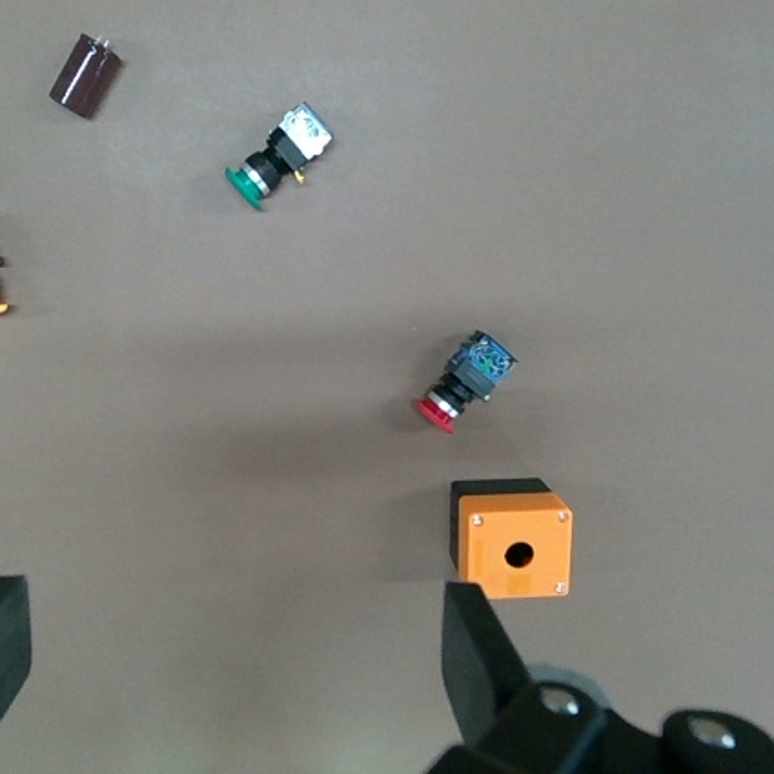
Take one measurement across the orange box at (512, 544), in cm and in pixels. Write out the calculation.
Real size ≈ 9.1 cm
Edges: (512, 479), (512, 596)
Apparent size = 596 − 479 = 117 px
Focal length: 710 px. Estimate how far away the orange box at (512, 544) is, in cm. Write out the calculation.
Depth = focal length × real size ÷ apparent size = 710 × 9.1 ÷ 117 = 55.2 cm
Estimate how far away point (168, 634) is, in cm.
60.9
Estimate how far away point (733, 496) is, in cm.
58.1
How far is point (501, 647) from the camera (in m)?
0.120
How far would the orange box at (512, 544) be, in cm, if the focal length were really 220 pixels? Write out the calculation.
Depth = focal length × real size ÷ apparent size = 220 × 9.1 ÷ 117 = 17.1 cm
